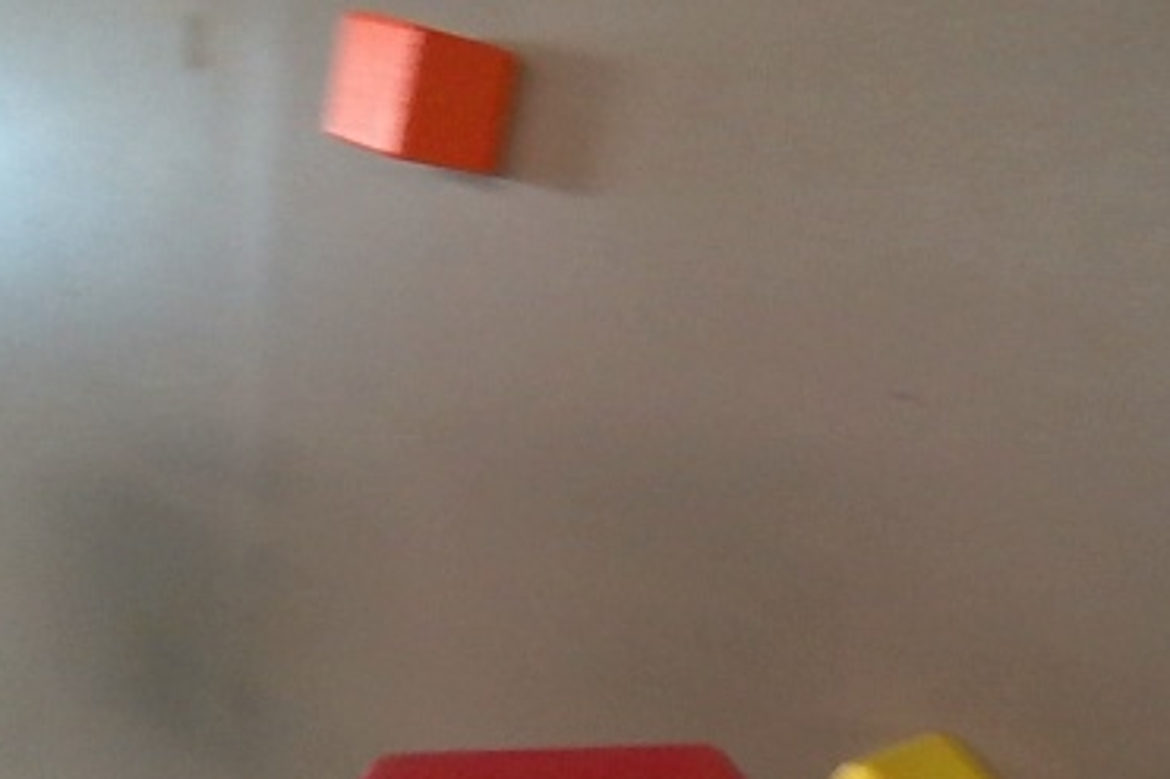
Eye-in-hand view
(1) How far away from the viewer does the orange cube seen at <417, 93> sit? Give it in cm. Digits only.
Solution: 46.2
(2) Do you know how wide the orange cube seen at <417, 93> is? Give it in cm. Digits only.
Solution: 4.8
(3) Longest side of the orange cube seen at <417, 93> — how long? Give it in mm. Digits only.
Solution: 69
